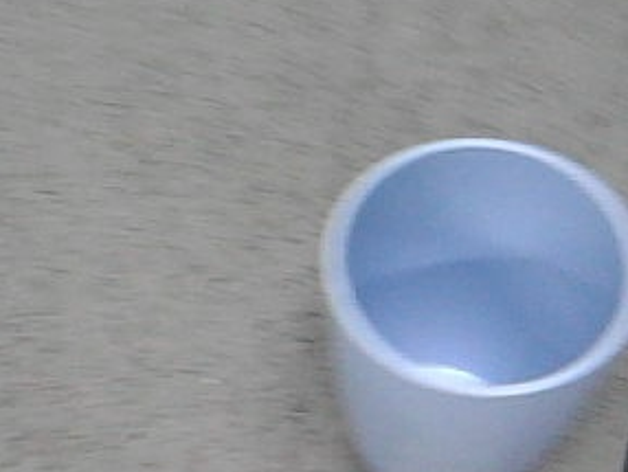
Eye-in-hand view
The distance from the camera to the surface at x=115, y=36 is 47 centimetres.
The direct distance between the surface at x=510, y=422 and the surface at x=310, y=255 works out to 15 centimetres.
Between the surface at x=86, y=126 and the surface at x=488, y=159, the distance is 21 centimetres.
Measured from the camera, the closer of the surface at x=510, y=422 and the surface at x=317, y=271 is the surface at x=510, y=422.
